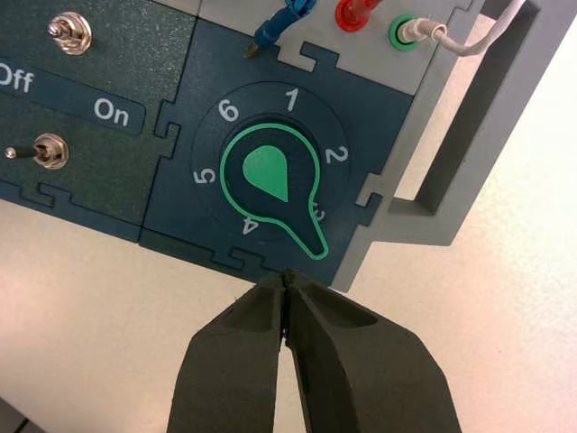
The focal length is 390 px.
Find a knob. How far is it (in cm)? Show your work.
Position in the image: (273, 183)
Edges: (225, 197), (317, 188)
Span in pixels = √((317 − 225)² + (197 − 188)²) = 92 px
Real span ≈ 3.9 cm
Depth = focal length × real span / span in pixels = 390 × 3.9 / 92 = 16.5 cm
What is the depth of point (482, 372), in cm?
31.6
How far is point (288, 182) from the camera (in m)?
0.161
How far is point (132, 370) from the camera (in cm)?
32.9
